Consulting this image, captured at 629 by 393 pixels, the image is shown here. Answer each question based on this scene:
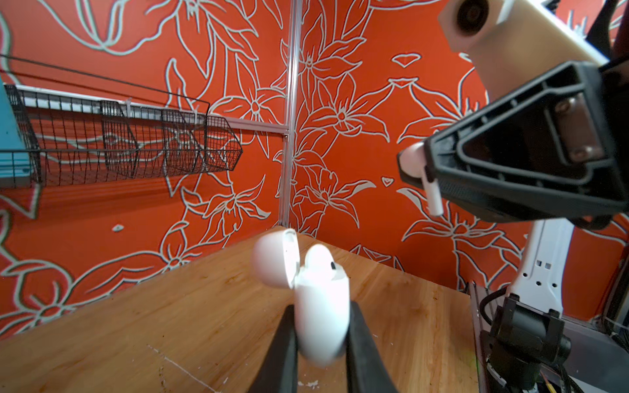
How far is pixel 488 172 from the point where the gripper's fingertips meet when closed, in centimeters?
9.6

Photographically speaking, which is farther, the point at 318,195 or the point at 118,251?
the point at 318,195

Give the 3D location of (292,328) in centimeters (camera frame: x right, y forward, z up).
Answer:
(-1.0, 7.7, -4.6)

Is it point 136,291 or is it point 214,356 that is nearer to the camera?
point 214,356

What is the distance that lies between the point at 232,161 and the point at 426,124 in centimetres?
60.2

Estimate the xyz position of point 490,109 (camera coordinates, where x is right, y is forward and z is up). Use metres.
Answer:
(0.078, 0.100, 0.034)

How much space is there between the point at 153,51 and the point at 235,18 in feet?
0.90

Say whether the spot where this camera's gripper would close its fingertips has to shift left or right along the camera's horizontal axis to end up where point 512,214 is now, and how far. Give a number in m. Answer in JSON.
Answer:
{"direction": "right", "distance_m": 0.107}

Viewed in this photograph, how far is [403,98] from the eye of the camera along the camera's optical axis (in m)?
0.72

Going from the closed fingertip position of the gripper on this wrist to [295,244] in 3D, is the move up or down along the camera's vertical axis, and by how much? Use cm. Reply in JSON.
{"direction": "up", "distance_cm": 2.8}

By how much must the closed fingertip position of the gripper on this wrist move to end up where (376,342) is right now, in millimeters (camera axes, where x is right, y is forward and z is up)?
(116, 354, -240)

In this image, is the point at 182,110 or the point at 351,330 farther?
the point at 182,110

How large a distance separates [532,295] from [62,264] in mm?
876

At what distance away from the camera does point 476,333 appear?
48.8 centimetres

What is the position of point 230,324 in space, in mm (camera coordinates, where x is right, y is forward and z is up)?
(-185, 455, -262)

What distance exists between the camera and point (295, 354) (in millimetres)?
74

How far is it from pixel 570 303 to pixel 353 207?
62.9 centimetres

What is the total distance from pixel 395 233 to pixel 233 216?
1.922ft

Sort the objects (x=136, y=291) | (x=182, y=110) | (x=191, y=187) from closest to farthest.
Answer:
(x=136, y=291)
(x=182, y=110)
(x=191, y=187)

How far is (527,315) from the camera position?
0.35m

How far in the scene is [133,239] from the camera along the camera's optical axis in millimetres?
546

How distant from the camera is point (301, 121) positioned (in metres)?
0.93

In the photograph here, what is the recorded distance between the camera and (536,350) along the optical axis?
337 mm

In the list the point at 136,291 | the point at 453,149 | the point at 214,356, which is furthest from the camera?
the point at 136,291

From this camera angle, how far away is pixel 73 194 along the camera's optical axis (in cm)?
44.6

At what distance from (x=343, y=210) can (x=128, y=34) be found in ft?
2.49

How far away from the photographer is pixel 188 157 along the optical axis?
1.961 feet
